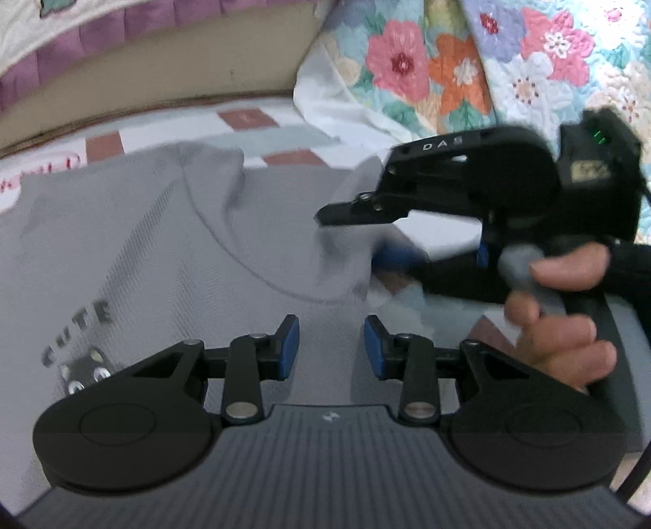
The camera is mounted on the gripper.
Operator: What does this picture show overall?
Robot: A grey garment lies on a checked cloth beside floral and purple-edged fabrics, with a black gripper in the foreground and a hand holding another black gripper device at the right.
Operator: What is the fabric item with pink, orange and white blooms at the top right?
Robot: It is a floral quilt or similar piece of bedding.
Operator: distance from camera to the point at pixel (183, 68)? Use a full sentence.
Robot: The point at pixel (183, 68) sits 33.3 cm from the camera.
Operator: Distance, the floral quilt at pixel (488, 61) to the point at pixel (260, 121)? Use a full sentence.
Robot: The real-world distance between the floral quilt at pixel (488, 61) and the point at pixel (260, 121) is approximately 40.2 cm.
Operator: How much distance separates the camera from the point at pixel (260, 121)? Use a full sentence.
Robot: Seen from the camera, the point at pixel (260, 121) lies at a depth of 37.6 cm.
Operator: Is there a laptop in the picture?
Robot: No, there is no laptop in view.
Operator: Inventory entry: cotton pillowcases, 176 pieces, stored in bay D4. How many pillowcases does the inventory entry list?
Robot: The entry lists 176 pieces.
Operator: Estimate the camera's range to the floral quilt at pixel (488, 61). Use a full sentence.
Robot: The z-distance from the camera to the floral quilt at pixel (488, 61) is 40.1 cm.
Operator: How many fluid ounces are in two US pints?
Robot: Two US pints contain 32 US fluid ounces.
